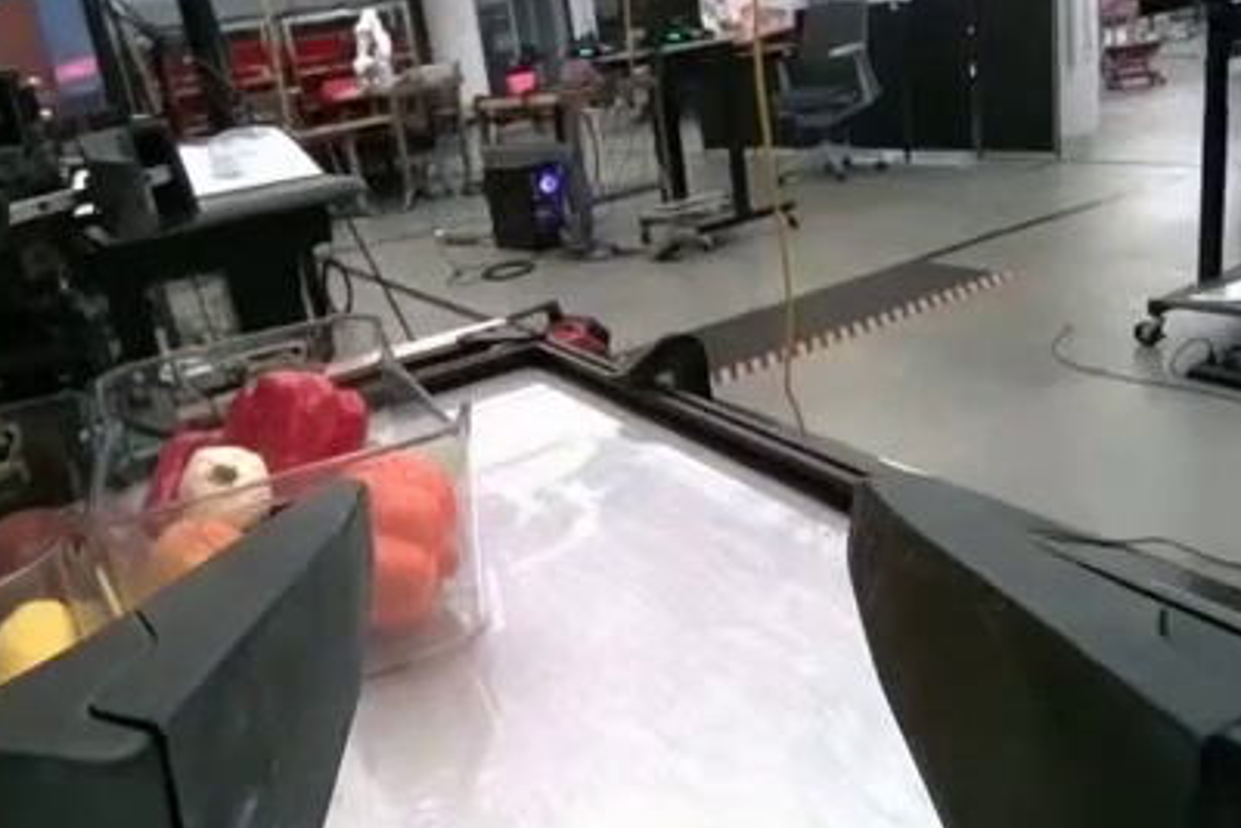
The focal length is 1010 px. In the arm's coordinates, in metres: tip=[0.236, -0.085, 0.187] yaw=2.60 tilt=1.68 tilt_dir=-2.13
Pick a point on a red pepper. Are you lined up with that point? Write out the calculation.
Red pepper: at (296, 417)
Where the gripper would land if it went straight down: below the picture
Error right in the picture: about -0.139 m
Error up in the picture: about 0.388 m
Picture right, in the arm's axes = (cos(yaw), sin(yaw)) = (cos(2.60), sin(2.60)) = (-0.857, 0.516)
Picture up, in the arm's axes = (-sin(yaw), cos(yaw)) = (-0.516, -0.857)
Move = error right * picture right + error up * picture up = -0.139 * (-0.857, 0.516) + 0.388 * (-0.516, -0.857) = (-0.081, -0.404) m
Target = tip + move = (0.236, -0.085) + (-0.081, -0.404) = (0.155, -0.489) m
Length of the move = sqrt((-0.081)^2 + (-0.404)^2) = 0.412 m
Lined up (within 0.02 m)? 0.412 >= 0.02, so no
